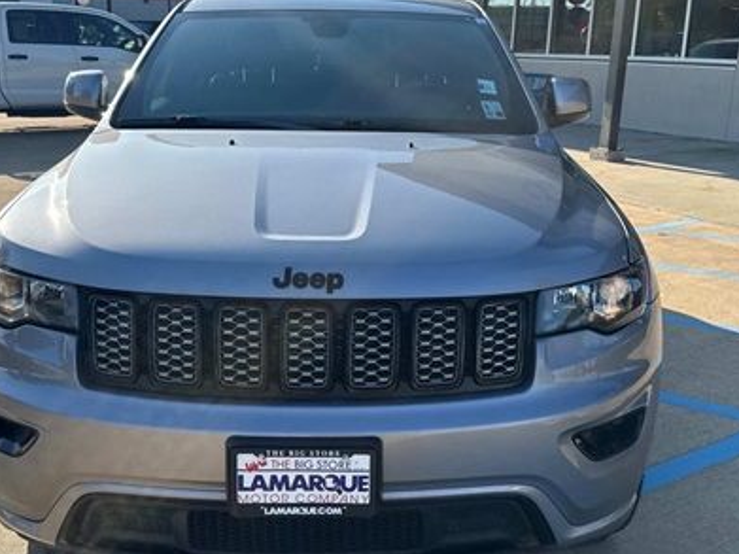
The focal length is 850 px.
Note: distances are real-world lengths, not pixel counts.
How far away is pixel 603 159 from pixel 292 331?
944cm

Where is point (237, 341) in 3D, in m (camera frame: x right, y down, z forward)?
(-0.32, 0.15, 2.03)

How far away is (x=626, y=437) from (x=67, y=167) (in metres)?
1.89

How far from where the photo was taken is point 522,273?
2.10 meters

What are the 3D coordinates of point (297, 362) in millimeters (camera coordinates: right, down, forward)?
(-172, 203, 2039)

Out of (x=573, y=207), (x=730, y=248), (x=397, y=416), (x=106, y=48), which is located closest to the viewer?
(x=397, y=416)

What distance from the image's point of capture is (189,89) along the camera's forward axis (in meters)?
3.31

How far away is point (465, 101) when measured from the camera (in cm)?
338

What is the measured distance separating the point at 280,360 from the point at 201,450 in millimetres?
277

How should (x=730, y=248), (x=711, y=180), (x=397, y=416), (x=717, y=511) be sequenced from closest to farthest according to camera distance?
1. (x=397, y=416)
2. (x=717, y=511)
3. (x=730, y=248)
4. (x=711, y=180)

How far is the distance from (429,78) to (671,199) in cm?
566

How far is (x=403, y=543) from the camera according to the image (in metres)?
2.06

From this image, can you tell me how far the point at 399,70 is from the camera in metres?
3.47

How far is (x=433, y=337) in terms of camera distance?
2061mm

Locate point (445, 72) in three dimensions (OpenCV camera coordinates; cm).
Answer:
(31, -85, 350)

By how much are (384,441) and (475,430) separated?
0.22 m

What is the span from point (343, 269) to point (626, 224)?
1044mm

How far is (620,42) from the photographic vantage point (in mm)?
10570

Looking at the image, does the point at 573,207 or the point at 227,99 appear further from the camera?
the point at 227,99

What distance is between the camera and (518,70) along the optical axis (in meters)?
3.58

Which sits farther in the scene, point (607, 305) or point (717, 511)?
point (717, 511)

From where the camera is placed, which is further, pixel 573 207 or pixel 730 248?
pixel 730 248

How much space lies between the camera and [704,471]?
326 cm
